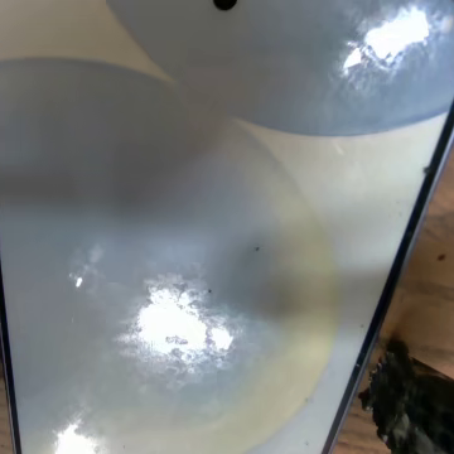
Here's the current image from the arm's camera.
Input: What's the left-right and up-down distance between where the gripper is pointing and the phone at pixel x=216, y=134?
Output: 0.6 cm right and 5.7 cm up should do it.
